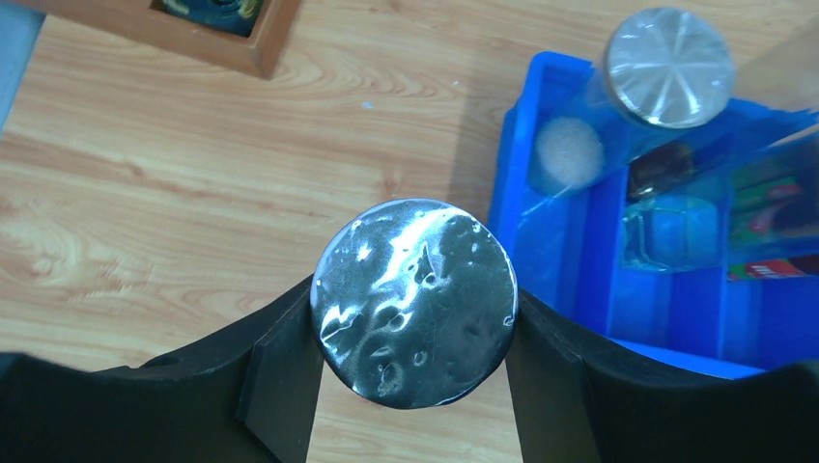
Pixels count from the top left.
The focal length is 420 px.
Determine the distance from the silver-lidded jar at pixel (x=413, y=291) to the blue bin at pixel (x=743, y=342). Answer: 37.6 cm
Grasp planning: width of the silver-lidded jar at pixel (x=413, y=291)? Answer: 5.5 cm
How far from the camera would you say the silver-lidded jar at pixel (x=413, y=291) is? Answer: 11.0 cm
